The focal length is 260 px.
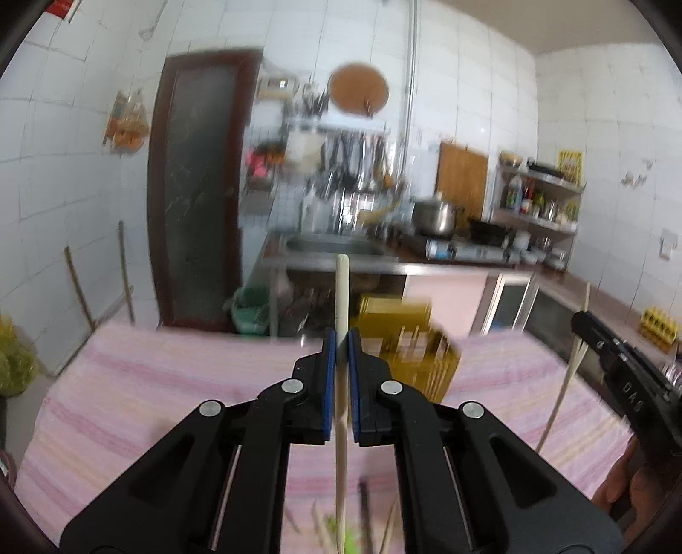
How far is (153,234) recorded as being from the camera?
4.457ft

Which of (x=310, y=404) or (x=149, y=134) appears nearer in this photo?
(x=310, y=404)

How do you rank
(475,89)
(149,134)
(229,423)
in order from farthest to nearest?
(475,89) > (149,134) > (229,423)

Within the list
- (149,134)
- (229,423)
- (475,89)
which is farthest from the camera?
(475,89)

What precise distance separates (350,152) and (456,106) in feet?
2.929

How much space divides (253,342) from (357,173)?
1.197 meters

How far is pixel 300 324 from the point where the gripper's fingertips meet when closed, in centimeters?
136.4

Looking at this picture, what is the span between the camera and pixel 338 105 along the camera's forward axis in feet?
4.286

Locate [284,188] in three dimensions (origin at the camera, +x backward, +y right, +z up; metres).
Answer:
(-1.427, -0.323, 0.470)

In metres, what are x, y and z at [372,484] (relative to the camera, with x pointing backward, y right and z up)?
(-0.235, 0.037, -0.252)

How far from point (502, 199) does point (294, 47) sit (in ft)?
5.883

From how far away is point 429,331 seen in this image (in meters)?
0.368

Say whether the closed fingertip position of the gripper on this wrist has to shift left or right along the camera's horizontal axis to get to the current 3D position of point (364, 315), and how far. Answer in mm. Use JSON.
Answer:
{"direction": "right", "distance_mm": 32}

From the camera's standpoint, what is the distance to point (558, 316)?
1128 mm

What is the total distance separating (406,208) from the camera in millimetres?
1582

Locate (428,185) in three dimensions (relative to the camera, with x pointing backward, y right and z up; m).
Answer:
(-1.583, 0.566, 0.561)

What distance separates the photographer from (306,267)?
3.316 ft

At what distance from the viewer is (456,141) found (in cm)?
152.5

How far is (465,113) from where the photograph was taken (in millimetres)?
1466

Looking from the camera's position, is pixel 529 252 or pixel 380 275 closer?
pixel 380 275

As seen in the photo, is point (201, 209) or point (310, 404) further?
point (201, 209)

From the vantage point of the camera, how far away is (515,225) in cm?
178.6

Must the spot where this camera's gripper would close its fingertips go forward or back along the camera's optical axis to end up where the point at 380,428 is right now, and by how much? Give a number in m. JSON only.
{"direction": "back", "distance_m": 0.066}

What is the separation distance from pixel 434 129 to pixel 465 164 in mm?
325

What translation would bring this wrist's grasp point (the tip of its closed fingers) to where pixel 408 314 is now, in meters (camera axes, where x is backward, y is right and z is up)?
(-0.226, 0.095, -0.025)

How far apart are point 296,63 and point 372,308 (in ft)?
5.055

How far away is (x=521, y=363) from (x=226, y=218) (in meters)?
1.546
